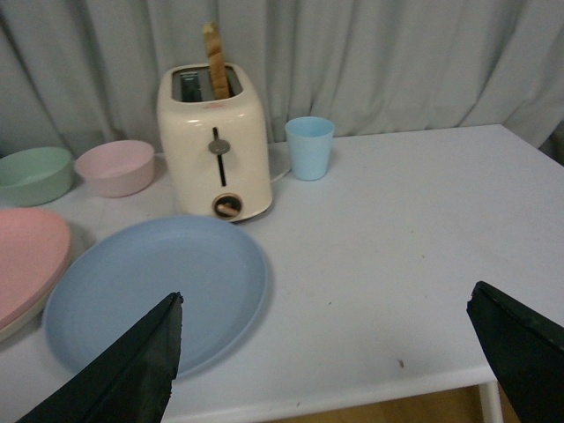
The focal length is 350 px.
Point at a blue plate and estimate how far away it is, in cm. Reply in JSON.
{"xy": [204, 259], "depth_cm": 43.7}
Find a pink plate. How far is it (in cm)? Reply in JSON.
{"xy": [33, 233], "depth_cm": 46.0}
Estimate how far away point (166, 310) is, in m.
0.09
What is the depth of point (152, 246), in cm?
45.4
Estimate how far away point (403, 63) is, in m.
0.59
